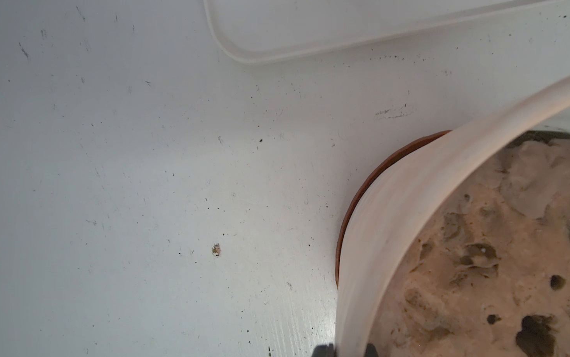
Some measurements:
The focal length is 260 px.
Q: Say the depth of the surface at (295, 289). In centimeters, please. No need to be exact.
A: 21 centimeters
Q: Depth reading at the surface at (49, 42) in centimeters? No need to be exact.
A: 24 centimeters
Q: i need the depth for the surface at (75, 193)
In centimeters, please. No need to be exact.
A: 24 centimeters
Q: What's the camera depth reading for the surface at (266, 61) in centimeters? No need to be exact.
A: 21 centimeters
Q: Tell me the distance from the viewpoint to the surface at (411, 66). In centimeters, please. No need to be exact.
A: 20 centimeters
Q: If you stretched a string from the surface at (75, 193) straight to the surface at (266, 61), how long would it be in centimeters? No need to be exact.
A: 19 centimeters
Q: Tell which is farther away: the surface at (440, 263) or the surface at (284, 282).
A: the surface at (284, 282)
